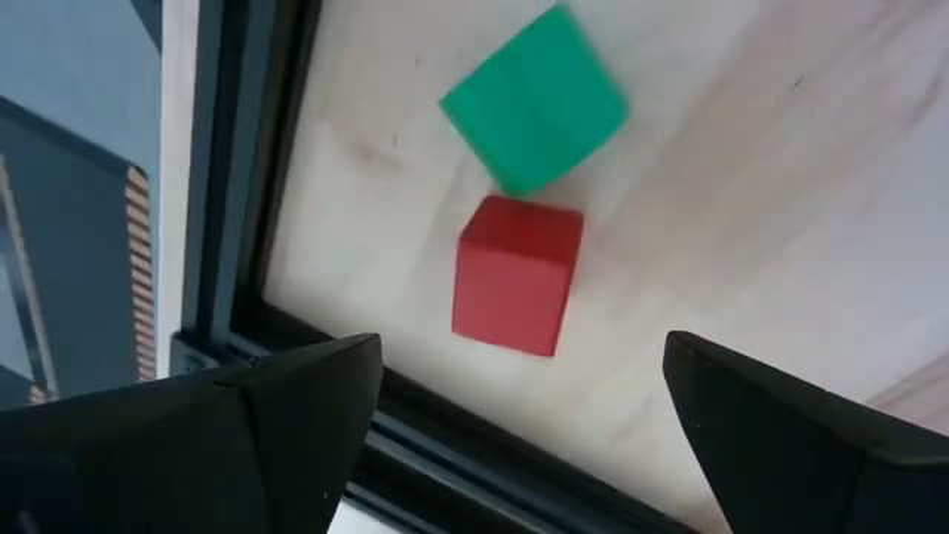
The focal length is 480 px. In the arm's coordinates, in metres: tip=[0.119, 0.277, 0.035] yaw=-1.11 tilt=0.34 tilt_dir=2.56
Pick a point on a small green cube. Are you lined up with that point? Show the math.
Small green cube: pixel (536, 109)
Going straight down, the gripper lands at: (539, 312)
Error right in the image ≈ -0.006 m
Error up in the image ≈ 0.049 m
Image right, in the arm's axes = (cos(yaw), sin(yaw)) = (cos(-1.11), sin(-1.11)) = (0.445, -0.896)
Image up, in the arm's axes = (-sin(yaw), cos(yaw)) = (0.896, 0.445)
Move = error right × image right + error up × image up = -0.006 × (0.445, -0.896) + 0.049 × (0.896, 0.445) = (0.041, 0.027) m
Goal = tip + move = (0.119, 0.277) + (0.041, 0.027) = (0.160, 0.304) m
Distance to move = √(0.041² + 0.027²) = 0.049 m
Lined up (within 0.02 m)? 0.049 ≥ 0.02, so no
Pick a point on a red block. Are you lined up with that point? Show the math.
Red block: pixel (519, 246)
Going straight down, the gripper lands at: (539, 312)
Error right in the image ≈ -0.006 m
Error up in the image ≈ 0.017 m
Image right, in the arm's axes = (cos(yaw), sin(yaw)) = (cos(-1.11), sin(-1.11)) = (0.445, -0.896)
Image up, in the arm's axes = (-sin(yaw), cos(yaw)) = (0.896, 0.445)
Move = error right × image right + error up × image up = -0.006 × (0.445, -0.896) + 0.017 × (0.896, 0.445) = (0.013, 0.013) m
Goal = tip + move = (0.119, 0.277) + (0.013, 0.013) = (0.132, 0.290) m
Distance to move = √(0.013² + 0.013²) = 0.018 m
Lined up (within 0.02 m)? 0.018 < 0.02, so yes
